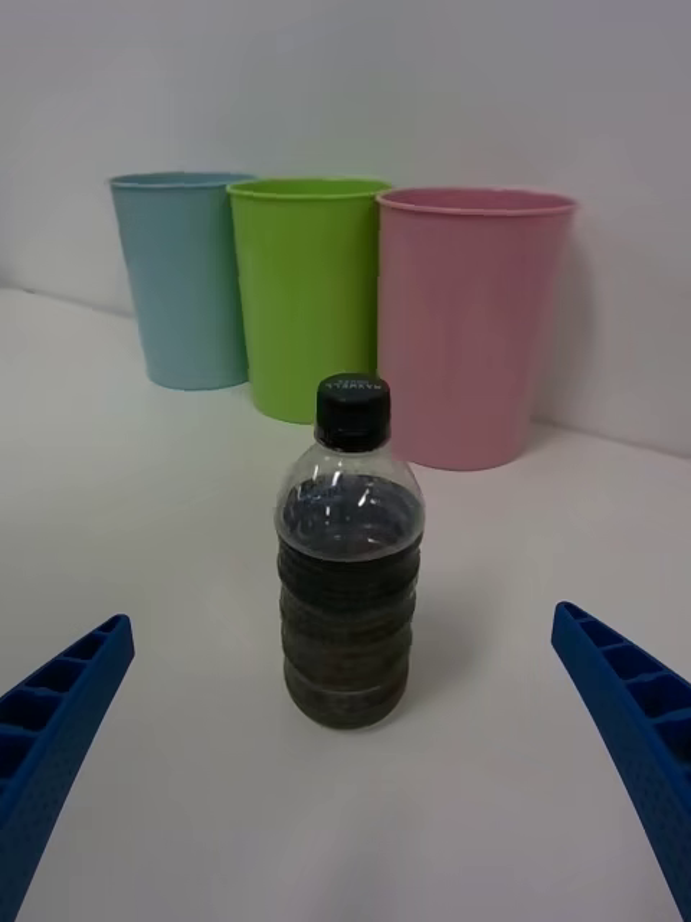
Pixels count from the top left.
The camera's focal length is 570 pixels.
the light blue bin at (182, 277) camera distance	61 cm
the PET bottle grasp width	6 cm
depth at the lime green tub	53 cm
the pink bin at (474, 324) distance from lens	45 cm
